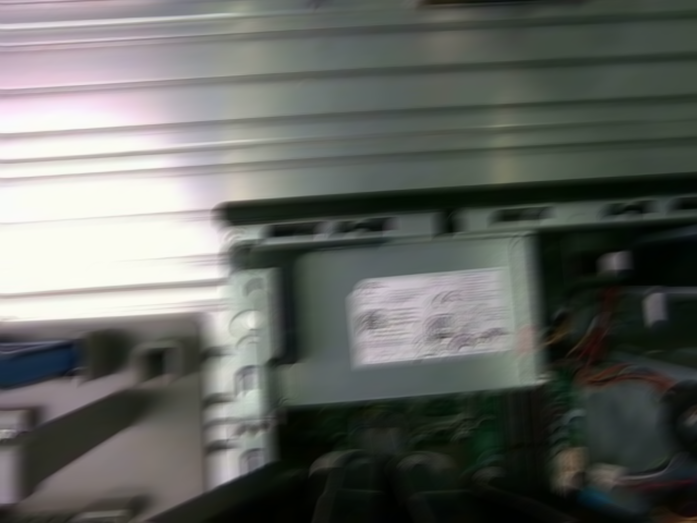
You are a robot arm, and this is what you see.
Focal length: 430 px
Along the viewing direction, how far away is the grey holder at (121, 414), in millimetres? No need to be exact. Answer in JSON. {"result_mm": 342}
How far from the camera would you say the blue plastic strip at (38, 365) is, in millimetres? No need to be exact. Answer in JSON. {"result_mm": 286}
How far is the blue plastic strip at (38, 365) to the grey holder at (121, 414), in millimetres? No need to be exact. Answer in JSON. {"result_mm": 81}
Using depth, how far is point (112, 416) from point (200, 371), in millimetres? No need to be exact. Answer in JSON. {"result_mm": 72}
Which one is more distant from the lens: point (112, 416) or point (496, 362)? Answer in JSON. {"result": "point (112, 416)"}
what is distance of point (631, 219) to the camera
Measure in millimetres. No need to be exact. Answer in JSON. {"result_mm": 214}
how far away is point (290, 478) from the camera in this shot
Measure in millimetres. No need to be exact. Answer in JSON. {"result_mm": 103}
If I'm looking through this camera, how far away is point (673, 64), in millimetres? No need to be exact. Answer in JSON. {"result_mm": 396}
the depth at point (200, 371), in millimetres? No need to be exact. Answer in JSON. {"result_mm": 365}
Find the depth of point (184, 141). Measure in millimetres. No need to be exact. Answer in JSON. {"result_mm": 380}
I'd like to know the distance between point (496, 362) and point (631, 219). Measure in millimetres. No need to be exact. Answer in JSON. {"result_mm": 98}
